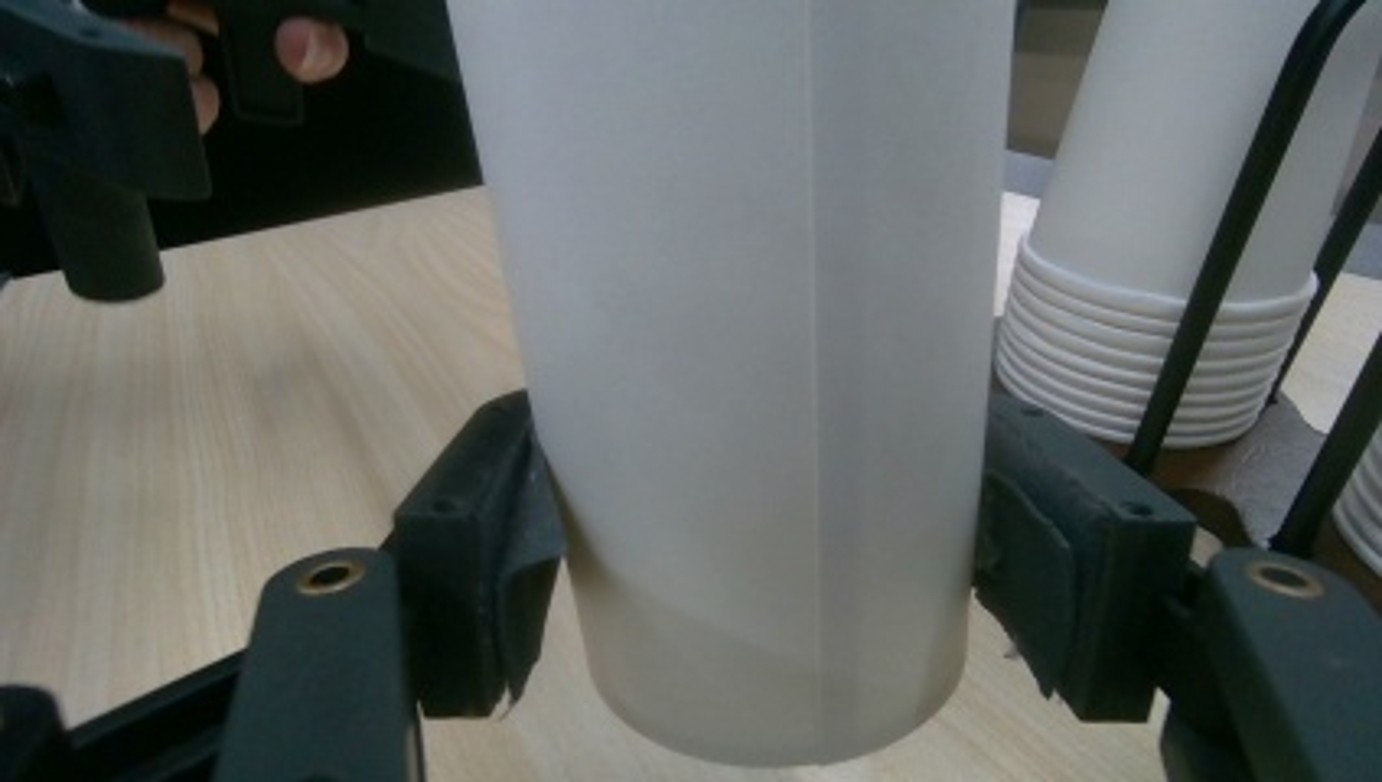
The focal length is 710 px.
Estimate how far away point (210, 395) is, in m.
0.27
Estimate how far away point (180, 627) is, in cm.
17.3
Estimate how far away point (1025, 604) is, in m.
0.07
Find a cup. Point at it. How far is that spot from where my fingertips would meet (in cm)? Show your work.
Where the fingertips would meet: pixel (745, 432), depth ≈ 11.2 cm
Cup: pixel (751, 356), depth ≈ 5.6 cm
Forward = object depth - fingertip depth = 5.6 - 11.2 = -5.6 cm
Right of the fingertips ≈ -0.4 cm
Down from the fingertips ≈ -0.9 cm
Distance = √(forward² + right² + down²) = √((-5.6)² + (-0.4)² + (-0.9)²) = 5.7 cm
